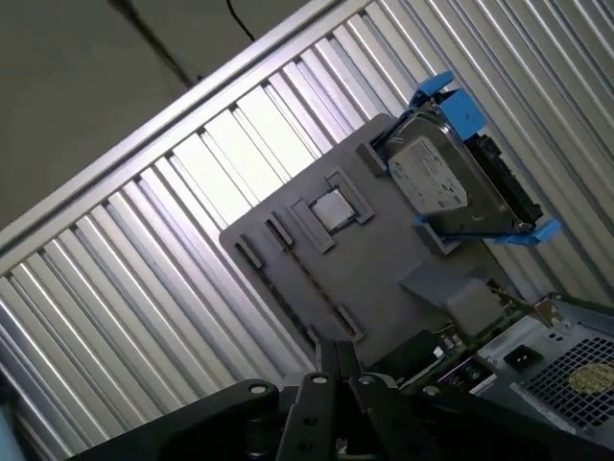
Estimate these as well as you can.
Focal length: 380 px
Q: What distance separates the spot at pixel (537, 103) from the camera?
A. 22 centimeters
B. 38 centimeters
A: B
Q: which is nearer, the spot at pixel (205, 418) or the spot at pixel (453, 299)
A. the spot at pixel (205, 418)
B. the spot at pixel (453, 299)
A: A
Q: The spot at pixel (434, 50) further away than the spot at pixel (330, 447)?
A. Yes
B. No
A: A
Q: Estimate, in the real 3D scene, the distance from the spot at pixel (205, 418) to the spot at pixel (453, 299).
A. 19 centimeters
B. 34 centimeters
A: A
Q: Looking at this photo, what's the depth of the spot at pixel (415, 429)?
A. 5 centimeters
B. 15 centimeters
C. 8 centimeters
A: C
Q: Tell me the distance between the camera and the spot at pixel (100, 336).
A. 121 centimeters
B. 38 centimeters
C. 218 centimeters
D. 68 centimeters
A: B
